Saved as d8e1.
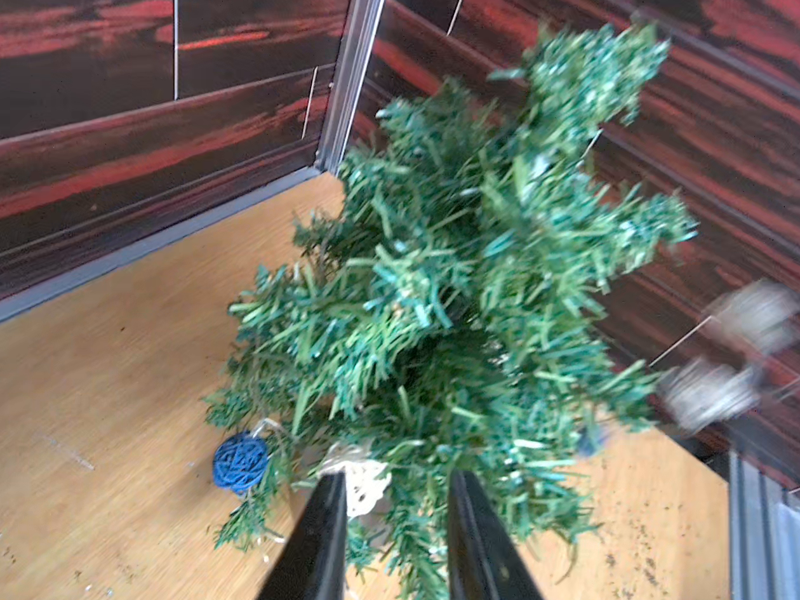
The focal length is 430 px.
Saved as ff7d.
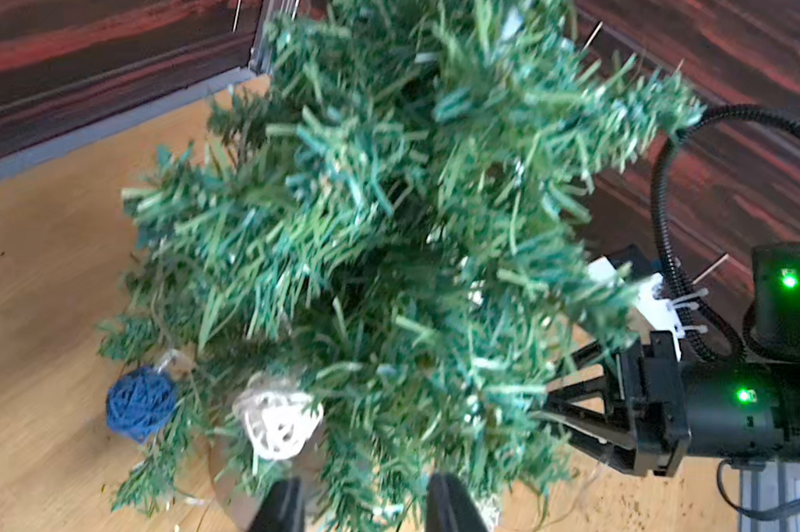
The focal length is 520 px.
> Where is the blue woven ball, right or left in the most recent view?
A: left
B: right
A
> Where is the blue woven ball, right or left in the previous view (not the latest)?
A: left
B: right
A
